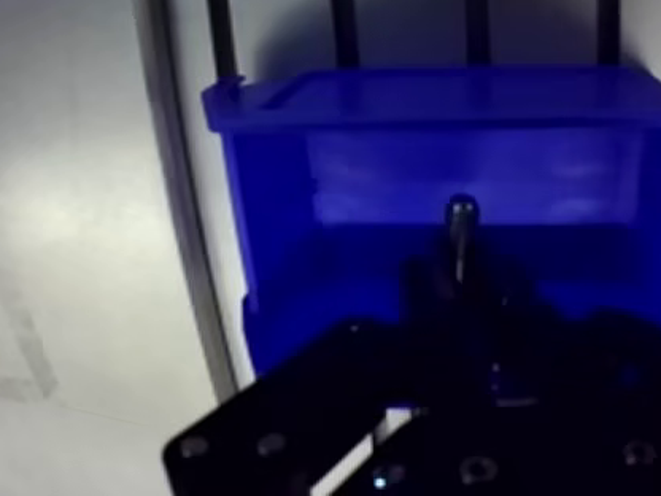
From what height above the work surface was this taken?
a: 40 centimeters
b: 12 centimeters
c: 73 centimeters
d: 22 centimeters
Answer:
d
